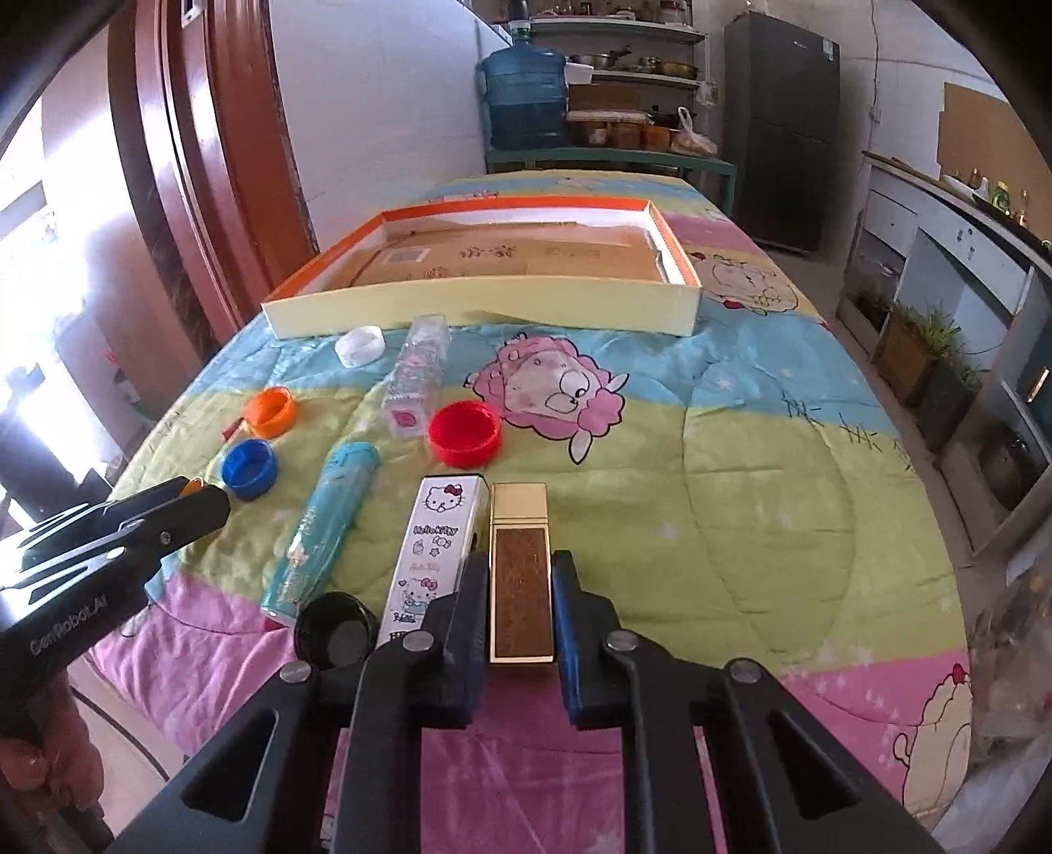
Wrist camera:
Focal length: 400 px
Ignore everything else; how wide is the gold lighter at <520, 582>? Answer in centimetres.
1.7 cm

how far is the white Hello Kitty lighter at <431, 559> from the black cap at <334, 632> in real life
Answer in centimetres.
4.6 cm

